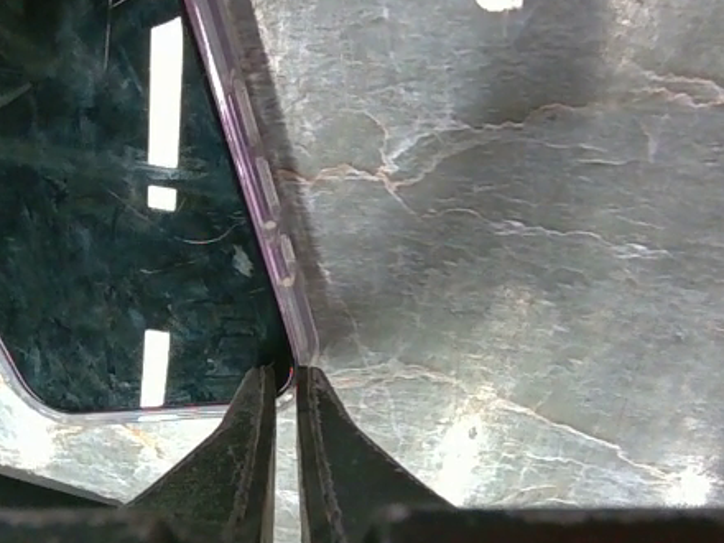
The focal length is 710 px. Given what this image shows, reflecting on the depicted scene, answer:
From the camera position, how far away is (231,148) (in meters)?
0.129

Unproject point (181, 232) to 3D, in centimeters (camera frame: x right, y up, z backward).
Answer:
(-3.5, 0.8, -13.7)

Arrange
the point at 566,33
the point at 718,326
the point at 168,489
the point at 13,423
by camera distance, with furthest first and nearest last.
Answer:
the point at 13,423, the point at 718,326, the point at 566,33, the point at 168,489

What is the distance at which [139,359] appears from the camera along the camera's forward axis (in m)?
0.152

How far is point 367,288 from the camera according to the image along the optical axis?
14.5 centimetres

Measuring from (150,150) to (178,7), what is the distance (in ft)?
0.086

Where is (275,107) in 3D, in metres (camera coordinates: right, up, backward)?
(-0.016, 0.030, -0.129)

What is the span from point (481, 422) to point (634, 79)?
0.077m

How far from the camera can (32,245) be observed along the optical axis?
143mm

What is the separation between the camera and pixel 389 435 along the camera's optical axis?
0.164 metres

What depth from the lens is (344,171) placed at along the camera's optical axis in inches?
5.23

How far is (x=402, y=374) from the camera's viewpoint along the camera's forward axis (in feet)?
0.506

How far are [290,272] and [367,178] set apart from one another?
0.083 feet

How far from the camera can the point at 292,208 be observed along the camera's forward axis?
138 mm

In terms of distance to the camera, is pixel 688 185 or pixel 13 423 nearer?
pixel 688 185

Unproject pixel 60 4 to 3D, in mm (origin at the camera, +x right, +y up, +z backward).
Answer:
(-52, 46, -119)

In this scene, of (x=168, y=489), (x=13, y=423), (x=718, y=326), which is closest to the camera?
(x=168, y=489)

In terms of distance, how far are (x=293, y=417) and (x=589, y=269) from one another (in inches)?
2.45

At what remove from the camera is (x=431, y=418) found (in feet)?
0.522

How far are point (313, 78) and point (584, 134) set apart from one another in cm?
4.7

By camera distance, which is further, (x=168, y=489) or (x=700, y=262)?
(x=700, y=262)

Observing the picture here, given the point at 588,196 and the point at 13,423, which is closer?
the point at 588,196

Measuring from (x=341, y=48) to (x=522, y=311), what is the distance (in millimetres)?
60
